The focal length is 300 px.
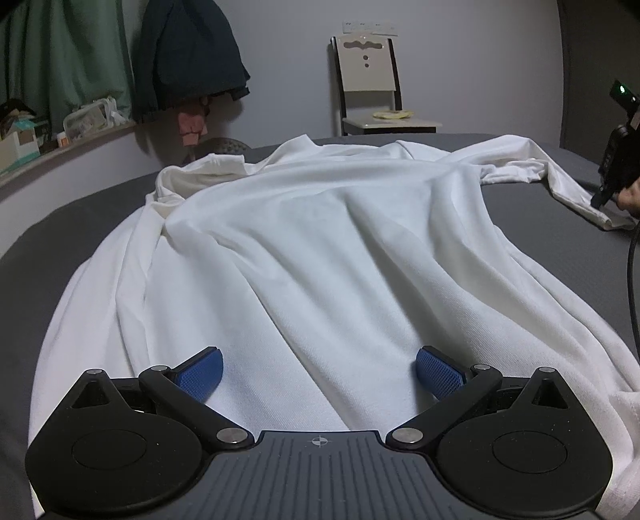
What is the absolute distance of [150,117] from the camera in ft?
3.482

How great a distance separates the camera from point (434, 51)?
1.467 m

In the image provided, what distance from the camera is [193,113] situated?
117.5 centimetres

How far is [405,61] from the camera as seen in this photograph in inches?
58.81

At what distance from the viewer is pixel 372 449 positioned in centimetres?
5.7

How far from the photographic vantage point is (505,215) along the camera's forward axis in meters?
0.277

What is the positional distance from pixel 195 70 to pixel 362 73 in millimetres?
964

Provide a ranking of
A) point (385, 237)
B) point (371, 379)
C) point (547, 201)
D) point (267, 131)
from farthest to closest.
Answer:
1. point (267, 131)
2. point (547, 201)
3. point (385, 237)
4. point (371, 379)

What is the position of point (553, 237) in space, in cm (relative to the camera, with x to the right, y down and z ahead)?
(25.0, -4.3, 23.7)

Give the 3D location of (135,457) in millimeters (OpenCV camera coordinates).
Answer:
(-38, 38, 48)

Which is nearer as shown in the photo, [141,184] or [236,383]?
[236,383]

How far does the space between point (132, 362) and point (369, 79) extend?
1.868m

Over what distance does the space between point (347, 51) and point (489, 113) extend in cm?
117.5

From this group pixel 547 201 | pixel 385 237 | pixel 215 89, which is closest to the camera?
pixel 385 237

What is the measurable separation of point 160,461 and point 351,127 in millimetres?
1646

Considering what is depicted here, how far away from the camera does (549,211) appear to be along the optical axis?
28.3cm

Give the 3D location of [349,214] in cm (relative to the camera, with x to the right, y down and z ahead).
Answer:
(3.0, -5.3, 24.4)

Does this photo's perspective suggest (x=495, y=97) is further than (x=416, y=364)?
Yes

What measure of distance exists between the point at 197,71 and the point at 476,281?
1373 millimetres

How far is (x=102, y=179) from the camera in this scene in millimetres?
841

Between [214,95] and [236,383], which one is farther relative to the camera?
[214,95]

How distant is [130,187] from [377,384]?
59.6 centimetres

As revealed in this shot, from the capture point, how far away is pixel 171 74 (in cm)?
96.5
